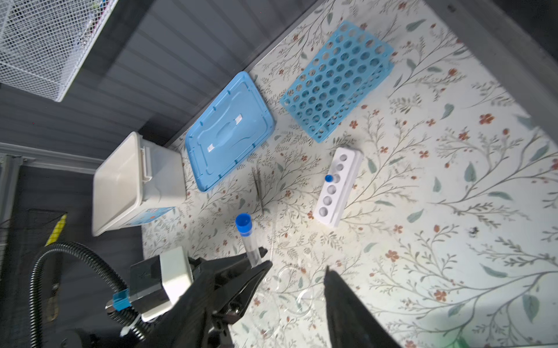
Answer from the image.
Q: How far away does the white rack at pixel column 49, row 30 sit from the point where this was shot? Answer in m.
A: 0.356
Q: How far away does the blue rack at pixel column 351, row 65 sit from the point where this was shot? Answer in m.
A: 0.390
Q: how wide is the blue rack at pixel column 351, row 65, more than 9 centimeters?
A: Yep.
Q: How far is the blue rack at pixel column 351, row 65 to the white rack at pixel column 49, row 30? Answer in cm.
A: 56.8
